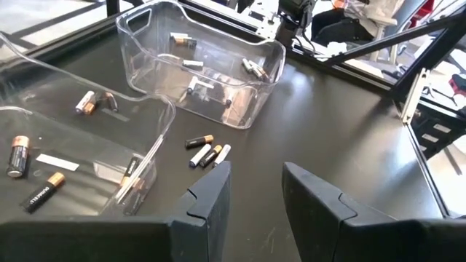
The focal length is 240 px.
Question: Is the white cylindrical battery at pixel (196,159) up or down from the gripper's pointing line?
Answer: For pointing at the white cylindrical battery at pixel (196,159), the required vertical shift in the end effector's frame is down.

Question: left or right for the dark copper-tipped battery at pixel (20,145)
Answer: Confirmed: left.

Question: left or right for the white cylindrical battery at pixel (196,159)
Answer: Confirmed: left.

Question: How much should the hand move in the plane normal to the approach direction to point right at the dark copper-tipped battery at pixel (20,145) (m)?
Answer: Move the gripper 0.254 m left and 0.047 m down.

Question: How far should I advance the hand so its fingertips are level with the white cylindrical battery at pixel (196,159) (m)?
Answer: The white cylindrical battery at pixel (196,159): 0.204 m.

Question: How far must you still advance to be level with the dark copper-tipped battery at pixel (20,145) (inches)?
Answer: About 5.7 in along the axis.

